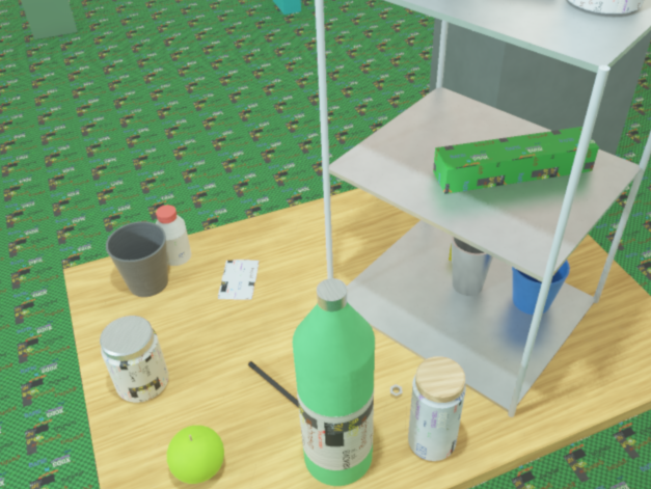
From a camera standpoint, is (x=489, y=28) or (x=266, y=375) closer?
(x=489, y=28)

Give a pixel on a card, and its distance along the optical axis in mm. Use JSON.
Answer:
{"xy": [238, 279], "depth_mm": 1119}

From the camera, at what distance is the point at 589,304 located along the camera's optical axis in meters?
1.046

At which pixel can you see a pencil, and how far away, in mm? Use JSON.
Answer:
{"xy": [273, 383], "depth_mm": 962}

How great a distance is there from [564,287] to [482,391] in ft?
0.822

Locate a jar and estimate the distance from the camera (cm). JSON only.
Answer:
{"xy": [134, 358], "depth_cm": 89.8}

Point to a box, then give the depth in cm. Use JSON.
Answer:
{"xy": [510, 160], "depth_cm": 83.2}

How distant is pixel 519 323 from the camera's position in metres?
1.025

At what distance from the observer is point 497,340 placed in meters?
1.003

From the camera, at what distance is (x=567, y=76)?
1.951m

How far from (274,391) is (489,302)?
14.04 inches

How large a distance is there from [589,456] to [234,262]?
1.226 m

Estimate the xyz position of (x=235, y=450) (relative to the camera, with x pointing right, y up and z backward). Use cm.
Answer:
(-11.6, -26.5, -90.0)

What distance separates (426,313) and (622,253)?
1607 millimetres

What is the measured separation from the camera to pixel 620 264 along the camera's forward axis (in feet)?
7.691

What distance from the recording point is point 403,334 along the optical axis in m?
1.017

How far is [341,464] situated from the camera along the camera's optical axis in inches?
32.31

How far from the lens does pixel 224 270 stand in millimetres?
1135

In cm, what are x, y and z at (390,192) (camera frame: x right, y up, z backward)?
(8.2, 6.5, -85.5)

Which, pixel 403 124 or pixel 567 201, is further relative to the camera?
pixel 403 124

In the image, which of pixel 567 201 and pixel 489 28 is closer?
pixel 489 28
